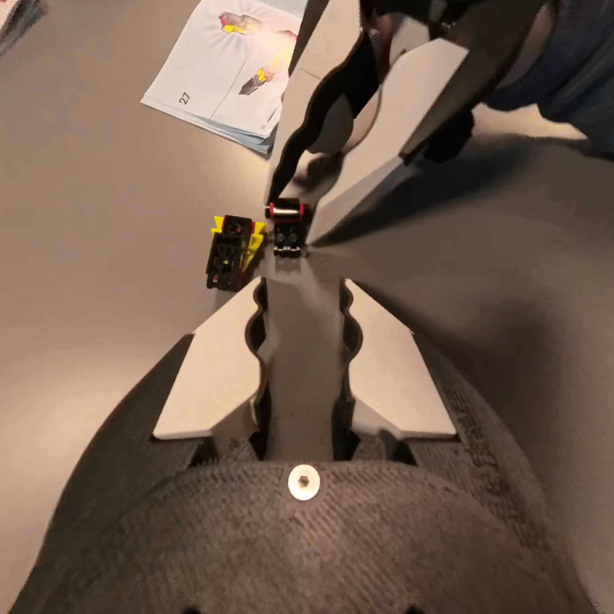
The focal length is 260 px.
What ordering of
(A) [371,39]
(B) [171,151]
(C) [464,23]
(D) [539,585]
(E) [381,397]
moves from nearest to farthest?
1. (D) [539,585]
2. (E) [381,397]
3. (C) [464,23]
4. (A) [371,39]
5. (B) [171,151]

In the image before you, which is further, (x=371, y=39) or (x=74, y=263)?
(x=74, y=263)

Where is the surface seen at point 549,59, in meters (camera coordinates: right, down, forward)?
(0.123, -0.125, 0.130)

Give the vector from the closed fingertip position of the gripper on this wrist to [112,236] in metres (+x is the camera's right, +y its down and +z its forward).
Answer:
(-0.120, -0.029, 0.007)

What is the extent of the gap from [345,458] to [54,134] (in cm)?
27.9

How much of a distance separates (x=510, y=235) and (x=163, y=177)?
23.5 cm

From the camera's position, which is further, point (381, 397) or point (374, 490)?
point (381, 397)

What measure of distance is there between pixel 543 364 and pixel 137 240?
25.2 cm

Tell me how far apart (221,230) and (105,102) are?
14.5 cm

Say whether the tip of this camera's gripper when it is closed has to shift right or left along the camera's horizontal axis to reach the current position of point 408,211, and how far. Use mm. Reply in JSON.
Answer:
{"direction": "right", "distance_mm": 68}

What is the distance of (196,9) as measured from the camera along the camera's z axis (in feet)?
0.649

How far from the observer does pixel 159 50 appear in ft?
0.669

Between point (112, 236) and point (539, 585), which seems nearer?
point (539, 585)

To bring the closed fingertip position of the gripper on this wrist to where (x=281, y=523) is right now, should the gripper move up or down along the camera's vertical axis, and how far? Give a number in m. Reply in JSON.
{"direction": "down", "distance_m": 0.053}

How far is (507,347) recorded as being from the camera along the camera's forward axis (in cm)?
15.0

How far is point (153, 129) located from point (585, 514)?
341 millimetres

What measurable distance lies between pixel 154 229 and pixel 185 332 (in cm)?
7.1

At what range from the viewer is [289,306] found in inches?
5.99

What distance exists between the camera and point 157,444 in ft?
0.198

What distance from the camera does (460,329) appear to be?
0.152m

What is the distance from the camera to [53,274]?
0.151 meters

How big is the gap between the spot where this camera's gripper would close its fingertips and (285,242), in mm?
28

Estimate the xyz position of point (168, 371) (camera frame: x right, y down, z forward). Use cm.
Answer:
(-4.2, 2.0, 7.8)

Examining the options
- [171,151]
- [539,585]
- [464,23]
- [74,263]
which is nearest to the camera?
[539,585]

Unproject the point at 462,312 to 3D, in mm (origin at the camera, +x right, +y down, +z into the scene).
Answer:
(94, 3, 155)

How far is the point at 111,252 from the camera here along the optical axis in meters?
0.156

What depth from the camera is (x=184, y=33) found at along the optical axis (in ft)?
0.642
